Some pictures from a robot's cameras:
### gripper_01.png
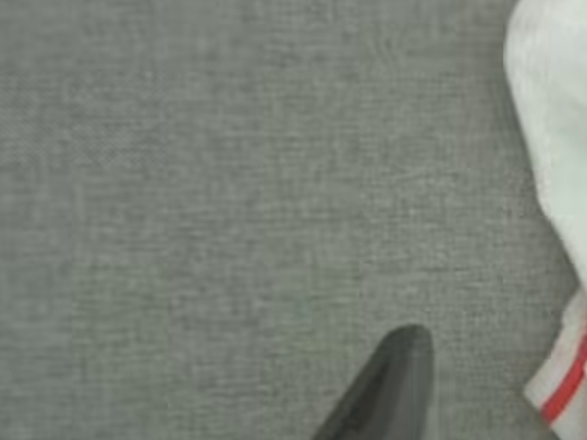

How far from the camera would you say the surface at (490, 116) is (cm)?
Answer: 15
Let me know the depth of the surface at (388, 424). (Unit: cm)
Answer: 9
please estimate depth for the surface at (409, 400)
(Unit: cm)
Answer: 9
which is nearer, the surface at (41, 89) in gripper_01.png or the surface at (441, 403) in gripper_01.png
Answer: surface at (441, 403) in gripper_01.png
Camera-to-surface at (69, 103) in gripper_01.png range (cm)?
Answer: 17
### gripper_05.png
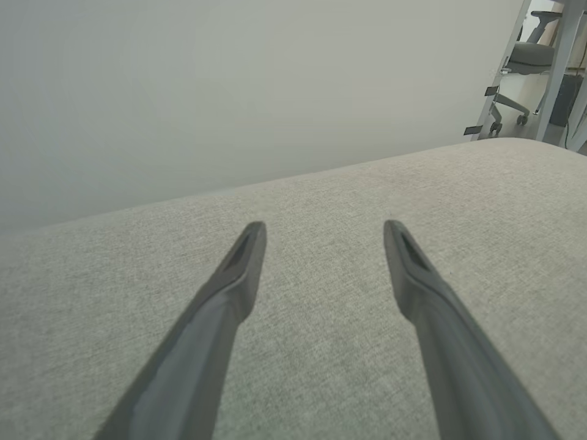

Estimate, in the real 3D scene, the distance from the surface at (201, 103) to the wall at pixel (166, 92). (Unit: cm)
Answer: 4
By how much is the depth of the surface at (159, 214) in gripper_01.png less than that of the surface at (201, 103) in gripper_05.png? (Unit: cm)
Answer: 25
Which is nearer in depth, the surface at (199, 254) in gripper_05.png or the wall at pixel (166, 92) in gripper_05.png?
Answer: surface at (199, 254) in gripper_05.png
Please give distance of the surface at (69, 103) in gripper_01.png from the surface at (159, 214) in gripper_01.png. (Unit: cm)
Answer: 3
